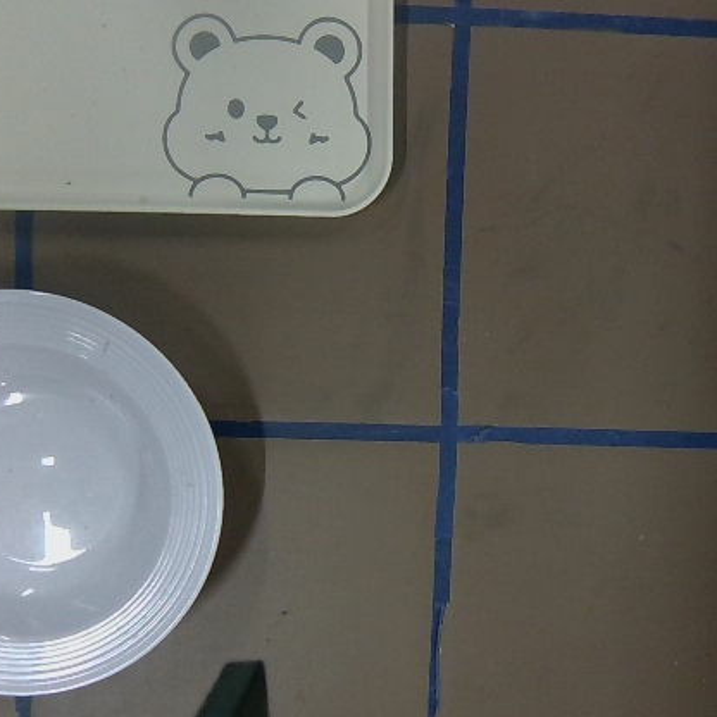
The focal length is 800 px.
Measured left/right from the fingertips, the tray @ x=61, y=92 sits 228 mm left.
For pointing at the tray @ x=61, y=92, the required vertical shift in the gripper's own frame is up.
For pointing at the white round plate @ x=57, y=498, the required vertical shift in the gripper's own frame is down.
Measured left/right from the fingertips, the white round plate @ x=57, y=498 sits 238 mm left.
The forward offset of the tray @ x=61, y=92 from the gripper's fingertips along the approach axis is 307 mm.
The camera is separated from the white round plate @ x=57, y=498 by 464 mm.
